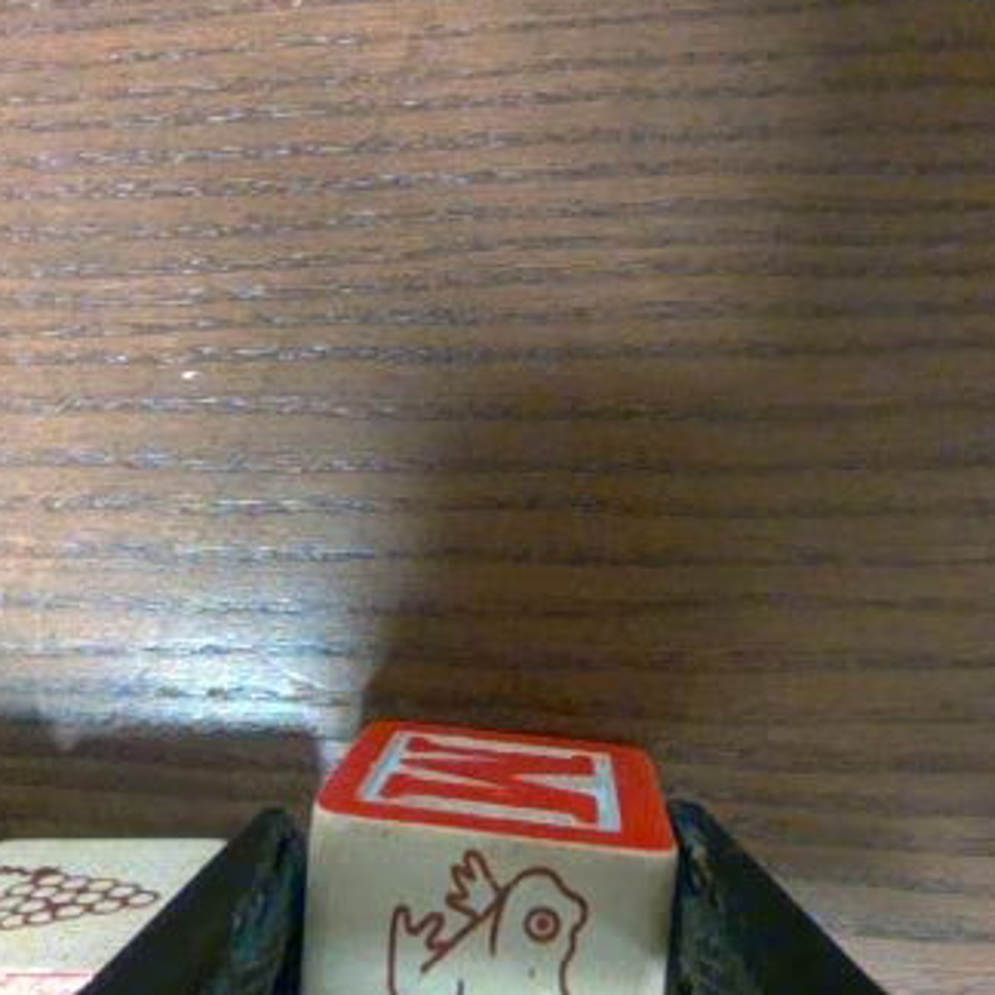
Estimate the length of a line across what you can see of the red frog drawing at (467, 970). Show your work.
Actual span ≈ 1.4 cm
Edge pixels: (387, 964), (565, 978)
Span in the image = √((565 - 387)² + (978 - 964)²) = 179 px
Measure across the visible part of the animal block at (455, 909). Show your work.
Actual span ≈ 2.9 cm
Edge pixels: (307, 900), (668, 922)
Span in the image = √((668 - 307)² + (922 - 900)²) = 362 px
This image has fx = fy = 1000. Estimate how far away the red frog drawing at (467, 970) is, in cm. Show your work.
Depth = focal length × actual span / span in the image = 1000 × 1.4 / 179 = 7.8 cm
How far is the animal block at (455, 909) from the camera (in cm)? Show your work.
Depth = focal length × actual span / span in the image = 1000 × 2.9 / 362 = 8.0 cm
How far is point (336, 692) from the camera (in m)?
0.11
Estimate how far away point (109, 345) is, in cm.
11.1
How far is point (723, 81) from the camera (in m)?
0.10
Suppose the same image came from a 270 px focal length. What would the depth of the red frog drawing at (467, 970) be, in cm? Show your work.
Depth = focal length × actual span / span in the image = 270 × 1.4 / 179 = 2.1 cm
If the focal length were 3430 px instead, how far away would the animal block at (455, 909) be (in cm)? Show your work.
Depth = focal length × actual span / span in the image = 3430 × 2.9 / 362 = 27.5 cm
